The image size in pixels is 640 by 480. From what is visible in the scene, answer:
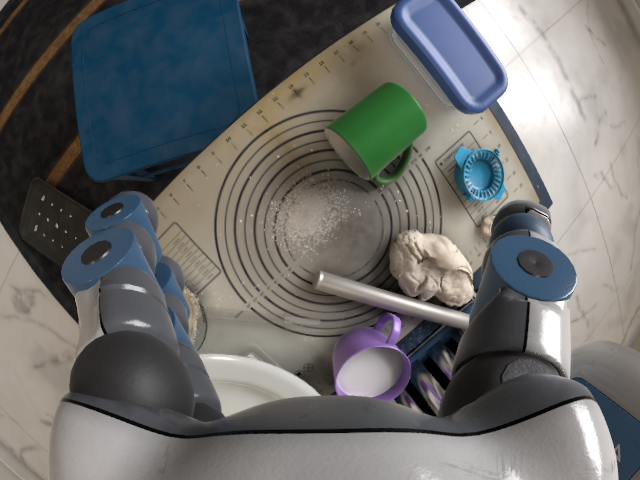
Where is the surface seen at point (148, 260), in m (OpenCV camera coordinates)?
(-0.049, 0.006, 0.084)

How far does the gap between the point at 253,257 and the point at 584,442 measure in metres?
0.401

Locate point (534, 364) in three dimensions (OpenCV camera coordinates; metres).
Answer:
(0.041, 0.024, 0.050)

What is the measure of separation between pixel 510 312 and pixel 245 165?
1.201 feet

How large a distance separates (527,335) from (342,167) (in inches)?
14.33

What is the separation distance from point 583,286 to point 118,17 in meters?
1.710

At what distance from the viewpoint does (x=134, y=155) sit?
0.465 metres

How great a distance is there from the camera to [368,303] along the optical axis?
1.382 ft

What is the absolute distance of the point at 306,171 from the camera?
0.396 meters

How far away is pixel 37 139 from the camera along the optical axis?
2.196ft

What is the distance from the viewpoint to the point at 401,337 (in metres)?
0.464

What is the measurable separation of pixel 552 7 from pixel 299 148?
1260 millimetres

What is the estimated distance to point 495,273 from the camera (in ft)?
0.237

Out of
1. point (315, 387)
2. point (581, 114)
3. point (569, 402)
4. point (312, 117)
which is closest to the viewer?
point (569, 402)

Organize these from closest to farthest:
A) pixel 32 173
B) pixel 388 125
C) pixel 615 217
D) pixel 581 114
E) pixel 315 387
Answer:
pixel 388 125 → pixel 315 387 → pixel 32 173 → pixel 581 114 → pixel 615 217

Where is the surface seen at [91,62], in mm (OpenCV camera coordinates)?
(-406, -316, 414)

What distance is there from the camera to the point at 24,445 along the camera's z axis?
2.852 feet

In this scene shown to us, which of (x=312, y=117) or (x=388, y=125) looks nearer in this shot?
(x=388, y=125)

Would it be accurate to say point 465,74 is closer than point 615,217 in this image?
Yes

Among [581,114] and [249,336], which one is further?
[581,114]

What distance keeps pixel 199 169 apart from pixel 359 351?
295 mm

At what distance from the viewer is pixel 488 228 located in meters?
0.434

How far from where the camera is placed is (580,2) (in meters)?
0.785
